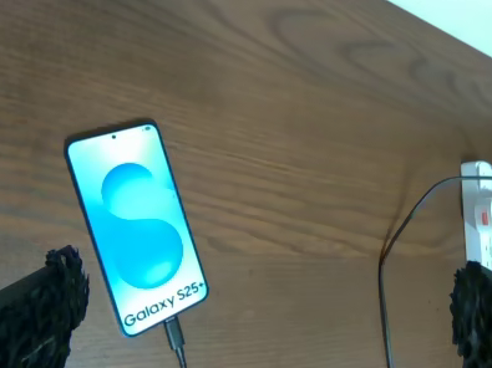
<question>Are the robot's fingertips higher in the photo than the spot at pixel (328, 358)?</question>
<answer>Yes.</answer>
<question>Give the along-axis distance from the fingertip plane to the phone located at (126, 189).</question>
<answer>Roughly 7.9 inches ahead of the tips.</answer>
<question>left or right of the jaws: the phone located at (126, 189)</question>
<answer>Easy: left.</answer>
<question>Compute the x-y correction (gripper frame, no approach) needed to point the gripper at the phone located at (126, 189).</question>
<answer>The gripper should go 4.4 inches left and 3.9 inches down.</answer>
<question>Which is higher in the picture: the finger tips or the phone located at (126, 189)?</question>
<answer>The phone located at (126, 189) is higher in the picture.</answer>
